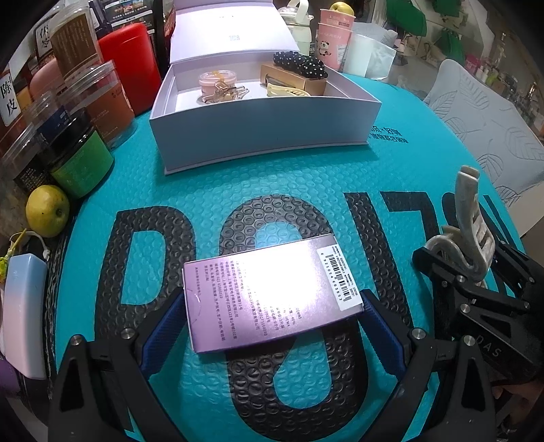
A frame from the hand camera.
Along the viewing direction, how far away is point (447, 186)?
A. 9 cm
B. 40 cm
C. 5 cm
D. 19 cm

D

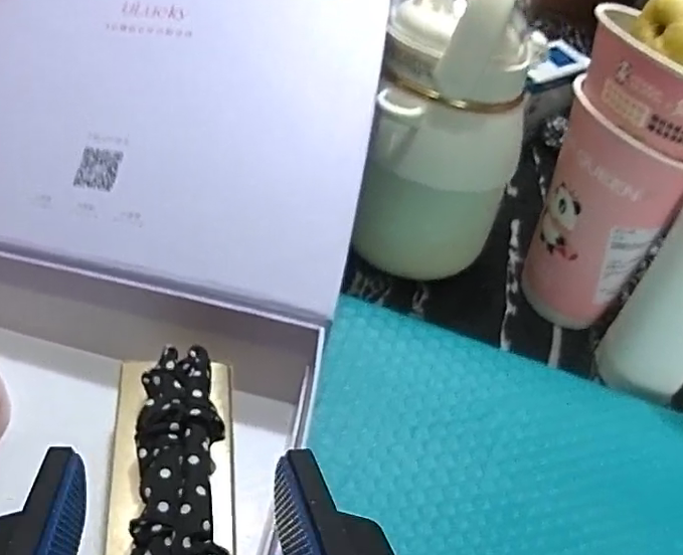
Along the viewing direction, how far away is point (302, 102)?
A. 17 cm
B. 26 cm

B

